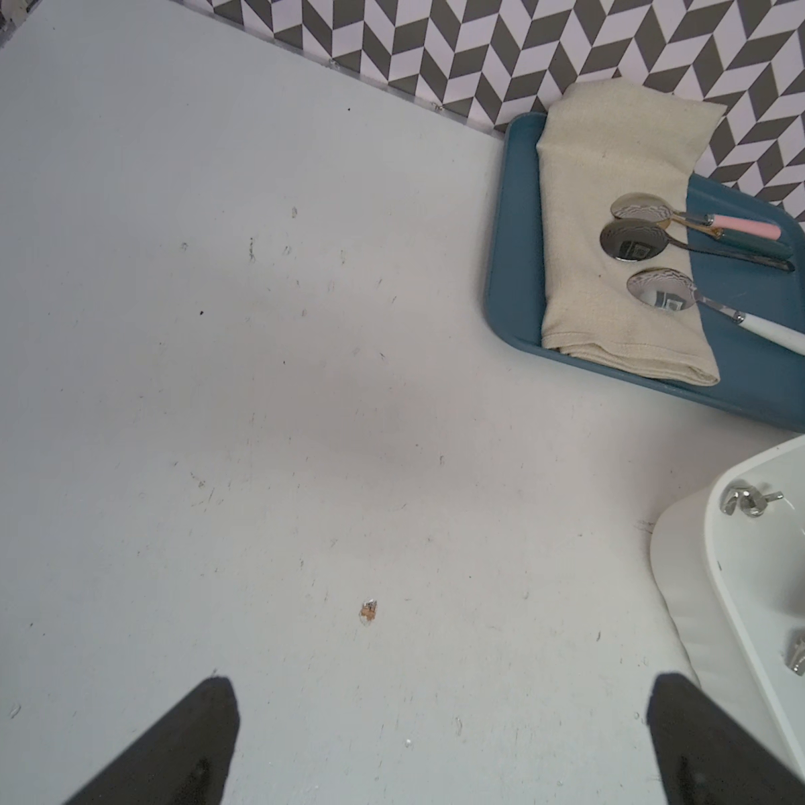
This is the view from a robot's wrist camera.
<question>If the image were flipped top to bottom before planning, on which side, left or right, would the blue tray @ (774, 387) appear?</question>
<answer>Right</answer>
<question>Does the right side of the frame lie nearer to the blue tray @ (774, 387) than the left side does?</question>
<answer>Yes</answer>
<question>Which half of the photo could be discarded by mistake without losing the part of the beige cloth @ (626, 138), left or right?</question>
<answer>Left</answer>
